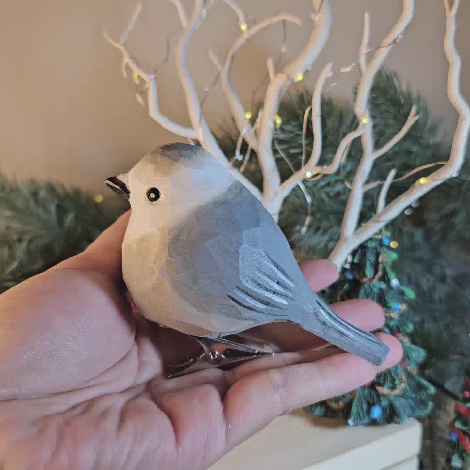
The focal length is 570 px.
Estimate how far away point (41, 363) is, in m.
0.164
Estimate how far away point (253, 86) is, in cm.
27.0
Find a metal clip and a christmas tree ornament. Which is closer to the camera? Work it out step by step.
Metal clip: at (219, 354), depth ≈ 20.2 cm
Christmas tree ornament: at (217, 260), depth ≈ 16.2 cm
Comparison: 16.2 < 20.2
Answer: christmas tree ornament
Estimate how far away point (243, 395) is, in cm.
17.7
